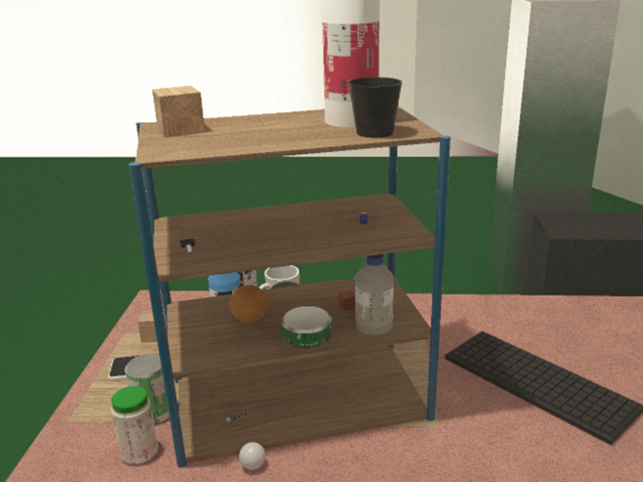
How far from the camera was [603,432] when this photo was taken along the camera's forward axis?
1091mm

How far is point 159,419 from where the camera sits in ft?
3.829

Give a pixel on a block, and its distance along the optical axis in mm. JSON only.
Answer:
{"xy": [179, 110], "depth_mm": 974}

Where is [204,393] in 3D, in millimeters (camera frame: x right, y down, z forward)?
(-224, 294, 1237)

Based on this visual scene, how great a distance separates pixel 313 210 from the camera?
1158 mm

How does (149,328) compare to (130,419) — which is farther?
(149,328)

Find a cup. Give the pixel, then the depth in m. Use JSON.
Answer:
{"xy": [374, 104], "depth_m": 0.921}

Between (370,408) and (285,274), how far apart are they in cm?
45.3

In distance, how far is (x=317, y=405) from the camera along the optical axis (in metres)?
1.192

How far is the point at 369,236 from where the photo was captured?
1047mm

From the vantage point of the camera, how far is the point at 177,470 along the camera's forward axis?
1067 mm

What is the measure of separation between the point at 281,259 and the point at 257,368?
0.409m

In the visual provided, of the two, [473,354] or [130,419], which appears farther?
[473,354]

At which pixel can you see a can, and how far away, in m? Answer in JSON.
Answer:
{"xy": [307, 327], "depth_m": 1.055}

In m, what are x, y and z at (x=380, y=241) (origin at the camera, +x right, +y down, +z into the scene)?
(0.095, 0.001, 1.026)

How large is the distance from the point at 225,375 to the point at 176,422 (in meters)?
0.258

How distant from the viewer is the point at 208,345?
1.077 m

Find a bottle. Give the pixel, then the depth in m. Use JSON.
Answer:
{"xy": [374, 297], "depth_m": 1.061}

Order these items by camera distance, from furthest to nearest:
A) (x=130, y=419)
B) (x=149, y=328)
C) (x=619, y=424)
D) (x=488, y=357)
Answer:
(x=149, y=328)
(x=488, y=357)
(x=619, y=424)
(x=130, y=419)

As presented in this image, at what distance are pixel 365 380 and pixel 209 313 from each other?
33.5 cm

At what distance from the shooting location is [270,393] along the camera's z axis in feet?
4.034
